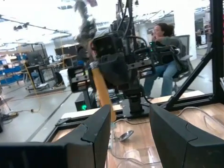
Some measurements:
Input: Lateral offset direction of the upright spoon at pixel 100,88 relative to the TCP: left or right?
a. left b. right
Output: a.
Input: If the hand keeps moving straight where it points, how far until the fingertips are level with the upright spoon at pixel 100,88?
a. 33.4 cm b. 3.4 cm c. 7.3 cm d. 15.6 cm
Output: d.
